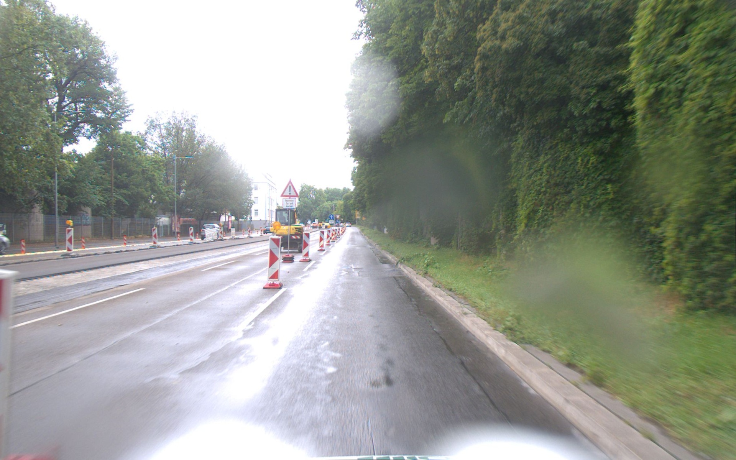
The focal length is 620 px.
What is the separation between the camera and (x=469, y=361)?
7275 millimetres

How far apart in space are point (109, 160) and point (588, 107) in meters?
58.2

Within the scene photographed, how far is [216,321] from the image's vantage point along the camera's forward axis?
10.4m

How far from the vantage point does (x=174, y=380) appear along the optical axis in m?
6.48

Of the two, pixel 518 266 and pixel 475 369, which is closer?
pixel 475 369

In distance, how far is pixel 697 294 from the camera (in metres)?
8.11

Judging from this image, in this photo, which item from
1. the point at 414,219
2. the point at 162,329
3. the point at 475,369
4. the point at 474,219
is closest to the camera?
the point at 475,369

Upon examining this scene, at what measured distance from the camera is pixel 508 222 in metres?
19.3

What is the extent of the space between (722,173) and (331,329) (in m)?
5.77

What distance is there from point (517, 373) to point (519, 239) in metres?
9.30

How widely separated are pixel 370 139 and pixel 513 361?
34229mm

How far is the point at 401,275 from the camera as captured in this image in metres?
19.4

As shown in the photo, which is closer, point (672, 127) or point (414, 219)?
point (672, 127)

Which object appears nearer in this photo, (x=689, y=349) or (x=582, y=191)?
(x=689, y=349)

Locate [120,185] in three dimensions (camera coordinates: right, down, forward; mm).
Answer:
(-30082, -4637, 73493)

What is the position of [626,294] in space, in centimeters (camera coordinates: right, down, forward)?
(390, 101, 955)

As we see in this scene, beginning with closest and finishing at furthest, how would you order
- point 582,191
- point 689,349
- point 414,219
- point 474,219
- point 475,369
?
point 689,349 → point 475,369 → point 582,191 → point 474,219 → point 414,219

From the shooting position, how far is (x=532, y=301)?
9.98m

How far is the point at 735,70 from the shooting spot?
24.9ft

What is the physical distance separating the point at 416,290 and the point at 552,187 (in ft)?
13.2

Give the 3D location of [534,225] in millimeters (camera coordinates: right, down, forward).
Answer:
(3936, -14, 15223)

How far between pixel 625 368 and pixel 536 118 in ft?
31.2

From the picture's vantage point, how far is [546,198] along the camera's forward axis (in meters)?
14.8
